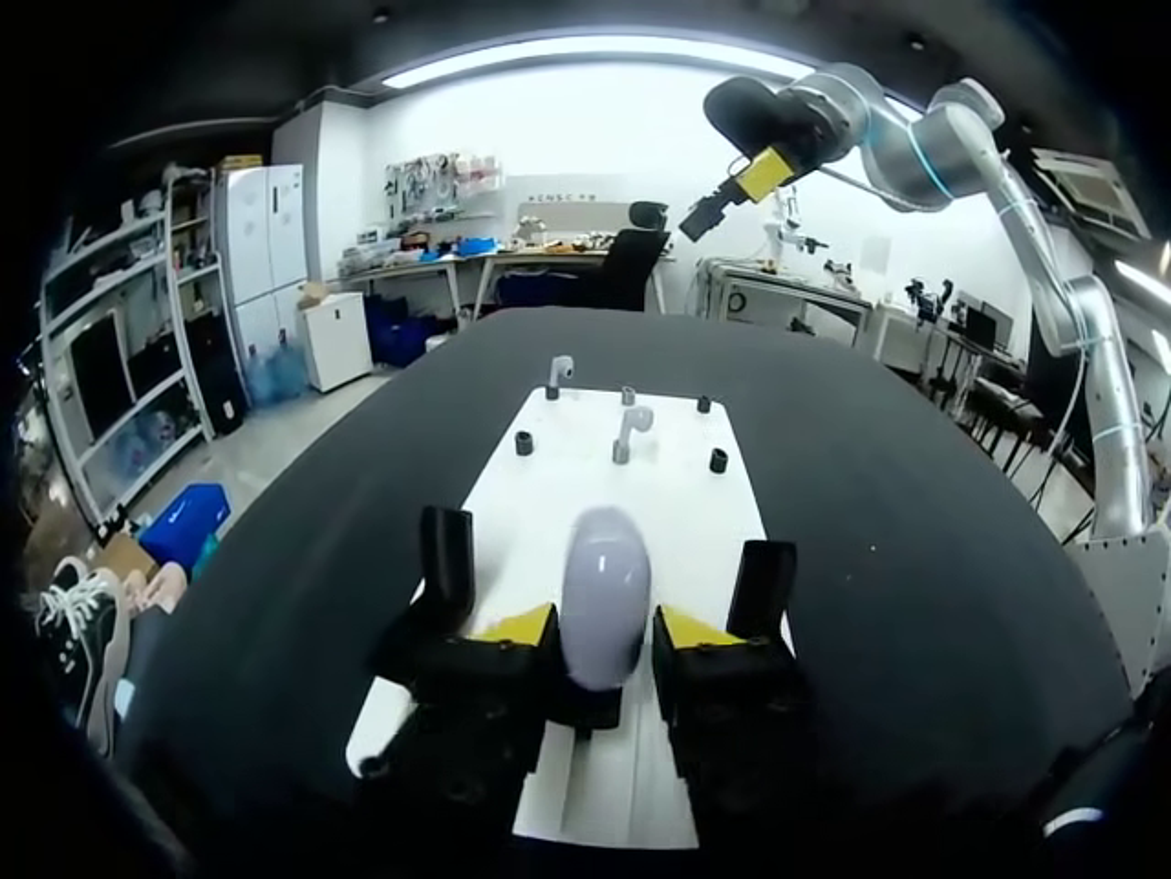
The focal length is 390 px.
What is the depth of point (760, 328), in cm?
60.9
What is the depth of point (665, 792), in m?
0.087
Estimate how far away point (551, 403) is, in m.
0.299
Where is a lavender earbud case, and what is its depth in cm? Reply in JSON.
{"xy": [604, 588], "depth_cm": 9.0}
